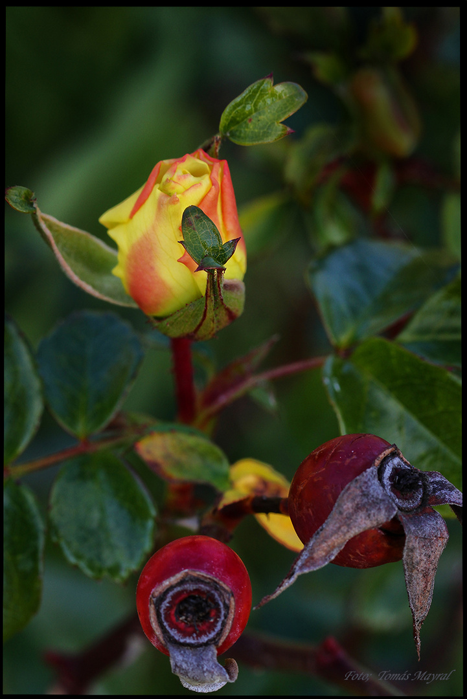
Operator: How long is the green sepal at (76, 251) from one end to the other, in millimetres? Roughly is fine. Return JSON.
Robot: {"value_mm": 27}
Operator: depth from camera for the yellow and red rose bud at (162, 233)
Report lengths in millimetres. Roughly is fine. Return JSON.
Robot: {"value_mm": 132}
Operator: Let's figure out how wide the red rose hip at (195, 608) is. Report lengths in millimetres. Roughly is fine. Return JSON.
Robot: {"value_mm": 15}
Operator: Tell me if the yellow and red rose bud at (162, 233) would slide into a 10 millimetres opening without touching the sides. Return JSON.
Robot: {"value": false}
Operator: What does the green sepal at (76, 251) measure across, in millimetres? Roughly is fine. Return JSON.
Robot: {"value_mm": 7}
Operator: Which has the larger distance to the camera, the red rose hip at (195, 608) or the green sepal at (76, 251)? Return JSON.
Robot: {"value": "green sepal"}
